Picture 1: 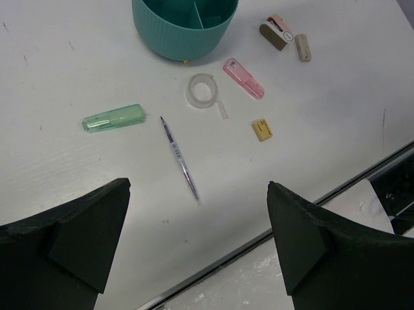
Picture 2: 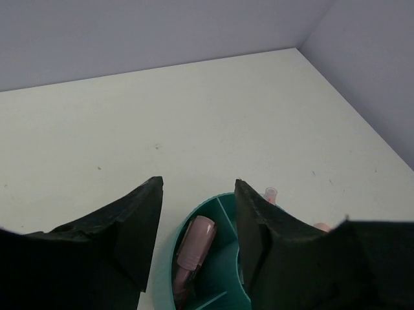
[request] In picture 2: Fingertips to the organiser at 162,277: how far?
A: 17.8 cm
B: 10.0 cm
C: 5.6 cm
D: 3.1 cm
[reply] B: 10.0 cm
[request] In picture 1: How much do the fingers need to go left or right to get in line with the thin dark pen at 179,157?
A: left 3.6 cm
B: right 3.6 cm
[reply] A: left 3.6 cm
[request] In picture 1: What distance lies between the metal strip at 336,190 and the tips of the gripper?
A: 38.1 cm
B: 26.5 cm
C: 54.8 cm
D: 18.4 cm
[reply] A: 38.1 cm
